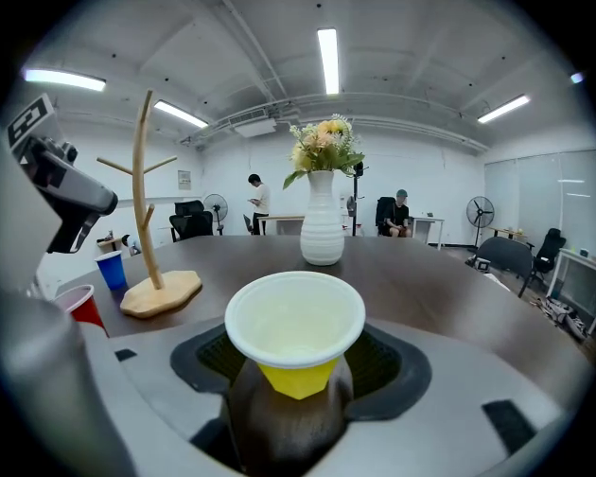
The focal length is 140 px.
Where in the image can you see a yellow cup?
[295, 332]

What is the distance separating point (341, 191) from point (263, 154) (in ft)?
7.059

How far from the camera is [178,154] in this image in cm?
283.9

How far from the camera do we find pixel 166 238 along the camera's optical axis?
2.863 metres

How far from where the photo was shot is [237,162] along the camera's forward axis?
346.1 centimetres

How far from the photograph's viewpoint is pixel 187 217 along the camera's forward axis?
1.336 m

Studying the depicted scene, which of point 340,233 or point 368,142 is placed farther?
point 368,142

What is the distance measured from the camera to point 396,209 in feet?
7.309

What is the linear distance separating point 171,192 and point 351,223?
4.451 metres

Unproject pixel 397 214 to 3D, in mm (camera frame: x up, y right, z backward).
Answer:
(442, 1768, -2225)

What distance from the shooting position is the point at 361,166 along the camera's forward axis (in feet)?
6.370

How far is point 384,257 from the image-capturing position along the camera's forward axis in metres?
0.332

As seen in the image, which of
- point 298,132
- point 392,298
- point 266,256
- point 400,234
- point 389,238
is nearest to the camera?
point 392,298

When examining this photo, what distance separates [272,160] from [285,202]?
1.100 metres

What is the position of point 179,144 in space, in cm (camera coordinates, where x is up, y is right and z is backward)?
(254.9, -315.7, -278.5)

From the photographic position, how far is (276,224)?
3599 mm

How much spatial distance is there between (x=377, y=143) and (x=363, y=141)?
1.077ft

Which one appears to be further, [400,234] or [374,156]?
[374,156]
